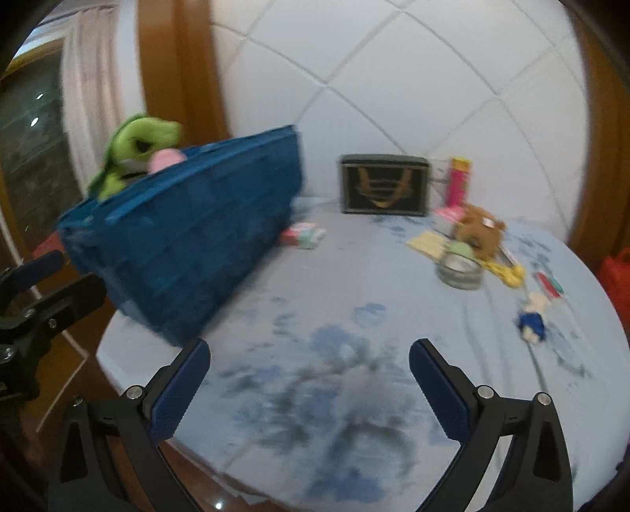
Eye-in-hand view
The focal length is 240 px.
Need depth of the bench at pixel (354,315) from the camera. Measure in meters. Approximately 0.436 m.
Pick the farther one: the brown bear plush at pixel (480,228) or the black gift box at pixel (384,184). The black gift box is farther.
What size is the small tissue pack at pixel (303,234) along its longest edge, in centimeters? close to 10.1 cm
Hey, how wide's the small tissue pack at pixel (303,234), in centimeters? About 7.1 cm, judging by the image.
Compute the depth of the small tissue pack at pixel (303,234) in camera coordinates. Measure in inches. Depth: 24.4 in.
